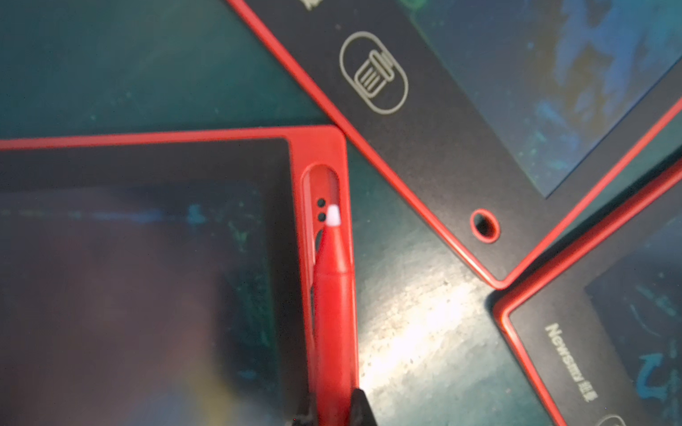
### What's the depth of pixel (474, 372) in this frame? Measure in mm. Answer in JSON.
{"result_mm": 104}

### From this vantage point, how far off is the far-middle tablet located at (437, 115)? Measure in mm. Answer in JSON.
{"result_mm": 85}

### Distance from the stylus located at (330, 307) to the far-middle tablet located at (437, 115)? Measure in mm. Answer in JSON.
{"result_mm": 58}

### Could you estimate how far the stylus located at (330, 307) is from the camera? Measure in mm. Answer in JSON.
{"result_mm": 79}

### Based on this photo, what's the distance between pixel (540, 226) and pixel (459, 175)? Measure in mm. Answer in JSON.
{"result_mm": 31}

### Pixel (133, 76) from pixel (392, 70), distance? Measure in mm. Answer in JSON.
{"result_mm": 66}

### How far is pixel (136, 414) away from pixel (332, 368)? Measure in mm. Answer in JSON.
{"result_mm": 66}

